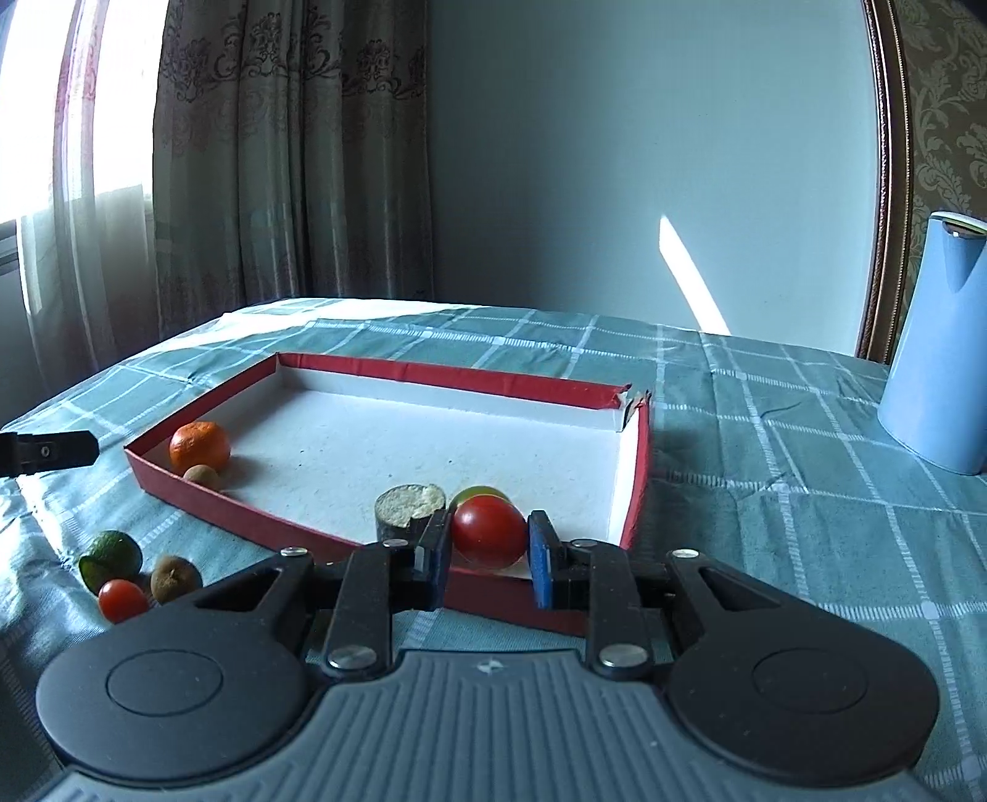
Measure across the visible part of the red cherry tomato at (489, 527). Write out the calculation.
True span ~ 2.2 cm
Edges: (489, 495), (489, 568)
Span in the image = 568 - 495 = 73 px
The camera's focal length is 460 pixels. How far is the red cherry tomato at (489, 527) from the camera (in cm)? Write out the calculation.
Distance from the camera = focal length * true span / span in the image = 460 * 2.2 / 73 = 13.9 cm
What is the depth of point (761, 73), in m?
0.678
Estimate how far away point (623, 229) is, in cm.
103.3
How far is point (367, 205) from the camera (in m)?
1.179
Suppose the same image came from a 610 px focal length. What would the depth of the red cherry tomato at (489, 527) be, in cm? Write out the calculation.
Distance from the camera = focal length * true span / span in the image = 610 * 2.2 / 73 = 18.4 cm
